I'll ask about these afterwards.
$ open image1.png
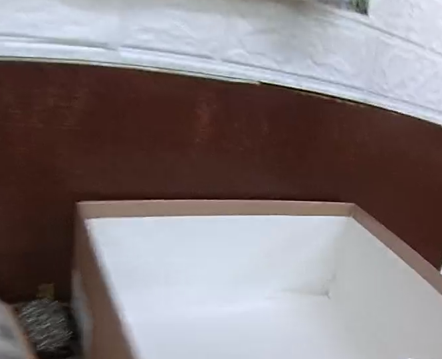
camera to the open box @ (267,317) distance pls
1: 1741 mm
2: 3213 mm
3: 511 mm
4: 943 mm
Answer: 3
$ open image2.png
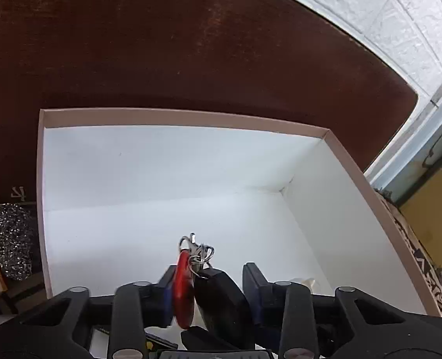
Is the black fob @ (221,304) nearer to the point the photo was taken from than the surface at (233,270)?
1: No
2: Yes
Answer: 2
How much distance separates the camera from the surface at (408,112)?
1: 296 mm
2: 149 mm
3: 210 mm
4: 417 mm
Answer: 4
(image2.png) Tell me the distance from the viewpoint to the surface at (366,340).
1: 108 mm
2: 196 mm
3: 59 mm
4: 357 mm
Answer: 3
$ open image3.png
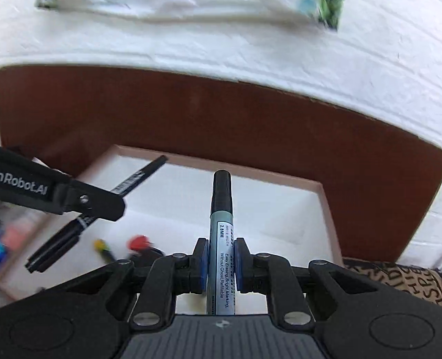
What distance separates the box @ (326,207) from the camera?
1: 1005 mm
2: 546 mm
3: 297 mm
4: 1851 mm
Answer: 3
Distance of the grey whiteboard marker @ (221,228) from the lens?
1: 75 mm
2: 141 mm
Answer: 2
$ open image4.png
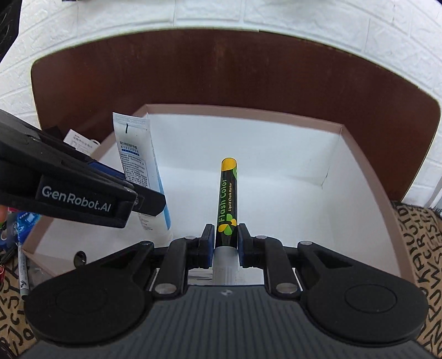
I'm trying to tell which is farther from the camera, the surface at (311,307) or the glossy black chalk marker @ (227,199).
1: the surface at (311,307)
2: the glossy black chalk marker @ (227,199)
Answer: 2
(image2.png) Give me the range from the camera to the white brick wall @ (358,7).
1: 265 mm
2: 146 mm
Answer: 1
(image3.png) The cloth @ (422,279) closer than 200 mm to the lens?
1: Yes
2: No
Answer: 2
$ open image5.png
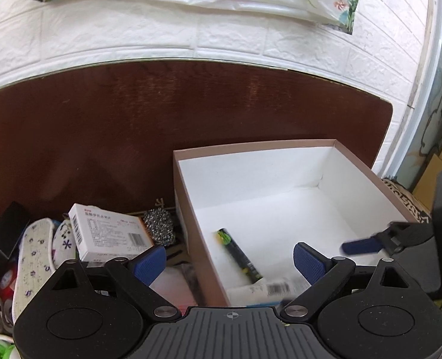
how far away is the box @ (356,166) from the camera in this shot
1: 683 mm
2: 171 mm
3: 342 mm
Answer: 3
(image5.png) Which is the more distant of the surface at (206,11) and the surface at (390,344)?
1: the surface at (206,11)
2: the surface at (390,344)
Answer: 1
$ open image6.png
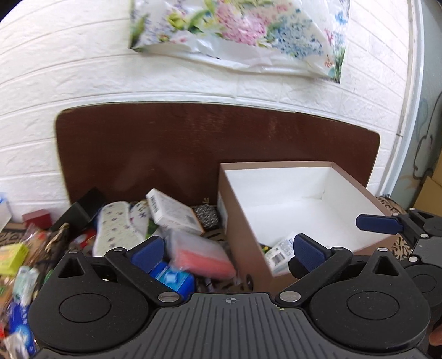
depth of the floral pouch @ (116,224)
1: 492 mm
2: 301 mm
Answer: 2
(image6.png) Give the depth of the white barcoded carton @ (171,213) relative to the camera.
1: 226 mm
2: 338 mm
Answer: 2
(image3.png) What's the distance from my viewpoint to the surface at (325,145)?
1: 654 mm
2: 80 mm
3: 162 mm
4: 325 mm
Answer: 4
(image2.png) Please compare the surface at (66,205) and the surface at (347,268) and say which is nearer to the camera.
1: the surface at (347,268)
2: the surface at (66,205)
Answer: 2
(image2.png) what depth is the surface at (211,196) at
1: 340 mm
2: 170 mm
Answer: 1
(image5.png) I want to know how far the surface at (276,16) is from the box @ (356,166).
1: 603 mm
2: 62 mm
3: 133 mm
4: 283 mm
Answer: 4
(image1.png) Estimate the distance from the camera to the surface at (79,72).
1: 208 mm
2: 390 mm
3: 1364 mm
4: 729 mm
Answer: 2
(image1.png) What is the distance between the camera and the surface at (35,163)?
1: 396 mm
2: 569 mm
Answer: 1
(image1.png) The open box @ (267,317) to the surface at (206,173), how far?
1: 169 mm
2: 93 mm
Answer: 1
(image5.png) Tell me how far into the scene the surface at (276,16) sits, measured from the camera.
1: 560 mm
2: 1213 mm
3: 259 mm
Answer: 3
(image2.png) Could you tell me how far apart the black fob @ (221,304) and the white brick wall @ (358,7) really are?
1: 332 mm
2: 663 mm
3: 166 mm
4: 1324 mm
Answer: 1
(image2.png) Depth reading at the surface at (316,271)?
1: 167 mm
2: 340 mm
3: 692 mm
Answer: 2
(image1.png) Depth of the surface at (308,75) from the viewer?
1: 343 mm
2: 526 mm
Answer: 2
